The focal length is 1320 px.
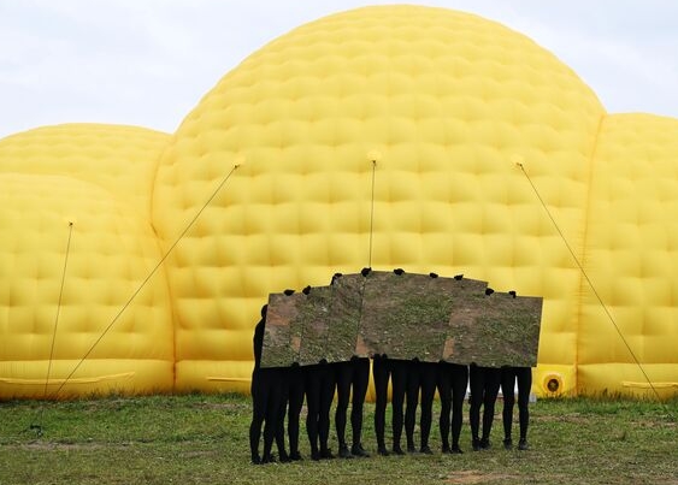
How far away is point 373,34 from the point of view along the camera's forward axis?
2146 cm

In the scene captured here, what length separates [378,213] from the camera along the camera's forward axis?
63.9 feet

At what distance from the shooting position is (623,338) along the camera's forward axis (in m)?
19.5

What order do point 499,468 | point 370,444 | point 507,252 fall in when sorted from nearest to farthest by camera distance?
point 499,468, point 370,444, point 507,252

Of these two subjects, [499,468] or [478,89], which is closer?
[499,468]

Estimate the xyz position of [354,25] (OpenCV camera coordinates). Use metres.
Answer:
(0.26, -3.60, 21.90)

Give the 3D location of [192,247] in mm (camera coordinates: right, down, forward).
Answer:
(-2260, 74, 20286)

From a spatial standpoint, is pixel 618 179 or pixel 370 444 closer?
pixel 370 444

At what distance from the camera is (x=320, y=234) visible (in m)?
19.5

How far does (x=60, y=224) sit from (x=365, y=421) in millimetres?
5924

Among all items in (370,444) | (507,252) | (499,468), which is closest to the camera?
(499,468)

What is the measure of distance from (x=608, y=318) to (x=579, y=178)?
2.22 m

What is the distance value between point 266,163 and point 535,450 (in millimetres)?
7874

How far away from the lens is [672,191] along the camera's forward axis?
783 inches

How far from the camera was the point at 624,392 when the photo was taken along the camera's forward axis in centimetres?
1945

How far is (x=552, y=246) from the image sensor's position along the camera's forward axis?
64.1 ft

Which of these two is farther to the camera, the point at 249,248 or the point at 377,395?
the point at 249,248

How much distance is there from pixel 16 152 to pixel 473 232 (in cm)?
835

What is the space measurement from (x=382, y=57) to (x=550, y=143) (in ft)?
9.86

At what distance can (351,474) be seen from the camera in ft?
38.6

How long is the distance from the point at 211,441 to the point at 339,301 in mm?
2992

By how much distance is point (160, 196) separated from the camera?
21.2m

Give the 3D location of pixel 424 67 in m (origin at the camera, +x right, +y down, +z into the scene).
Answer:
(1.34, -2.74, 20.66)
